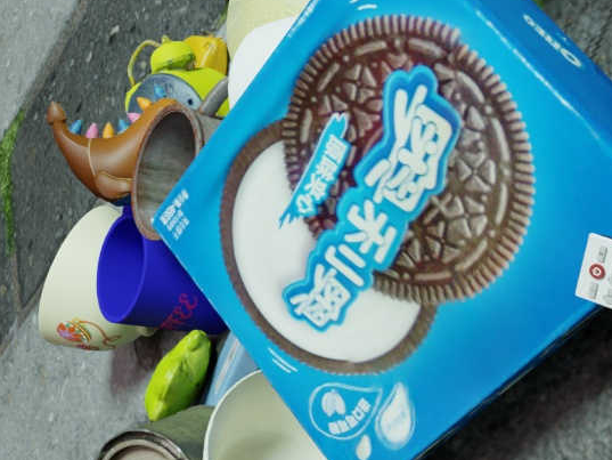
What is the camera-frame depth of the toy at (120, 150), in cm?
74.6
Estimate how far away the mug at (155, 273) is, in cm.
77.3
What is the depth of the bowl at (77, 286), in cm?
83.2
